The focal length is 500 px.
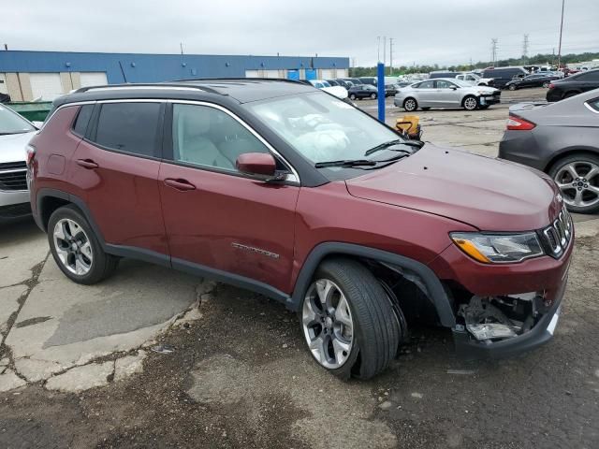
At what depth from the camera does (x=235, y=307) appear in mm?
3926

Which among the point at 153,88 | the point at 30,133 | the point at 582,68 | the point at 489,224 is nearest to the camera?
the point at 489,224

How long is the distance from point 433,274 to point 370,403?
0.82 meters

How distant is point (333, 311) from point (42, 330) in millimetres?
2330

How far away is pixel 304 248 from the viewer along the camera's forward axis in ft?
9.46

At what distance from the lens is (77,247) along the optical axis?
4.45 m

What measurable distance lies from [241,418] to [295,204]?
122 centimetres

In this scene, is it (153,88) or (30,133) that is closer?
(153,88)

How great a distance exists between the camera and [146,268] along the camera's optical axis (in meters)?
4.84

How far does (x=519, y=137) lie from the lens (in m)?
5.88

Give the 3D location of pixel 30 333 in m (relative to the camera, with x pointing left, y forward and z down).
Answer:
(2.03, 3.74, 0.82)

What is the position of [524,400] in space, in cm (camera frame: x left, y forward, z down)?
(-122, 268, 95)

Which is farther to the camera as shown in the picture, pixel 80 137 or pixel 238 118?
pixel 80 137

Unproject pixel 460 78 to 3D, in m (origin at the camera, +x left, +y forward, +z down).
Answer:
(-11.65, 35.81, -10.57)

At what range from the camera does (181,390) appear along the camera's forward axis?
2.94m

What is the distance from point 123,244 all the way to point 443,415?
2.71 metres

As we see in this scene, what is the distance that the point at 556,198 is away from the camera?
9.83ft

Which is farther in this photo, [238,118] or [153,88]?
[153,88]

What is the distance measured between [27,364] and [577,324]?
3727 mm

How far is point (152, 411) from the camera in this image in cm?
277

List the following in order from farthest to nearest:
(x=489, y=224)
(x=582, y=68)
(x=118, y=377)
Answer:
1. (x=582, y=68)
2. (x=118, y=377)
3. (x=489, y=224)

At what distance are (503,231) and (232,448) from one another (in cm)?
172

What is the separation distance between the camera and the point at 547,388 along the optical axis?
2.77 m
